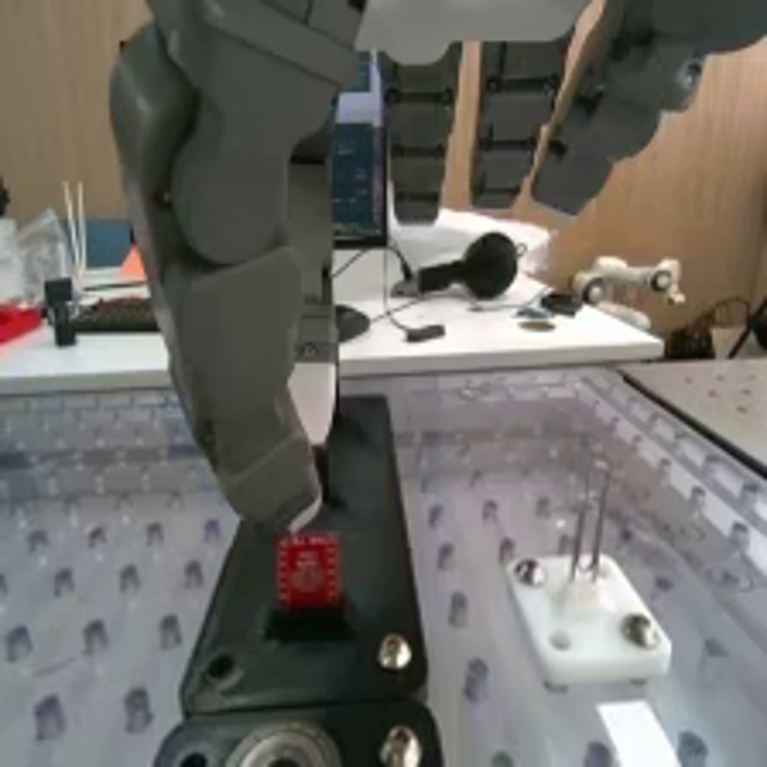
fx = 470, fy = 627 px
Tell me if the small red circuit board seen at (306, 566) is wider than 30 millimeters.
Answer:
No.
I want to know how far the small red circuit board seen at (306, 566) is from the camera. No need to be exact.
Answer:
6 inches.
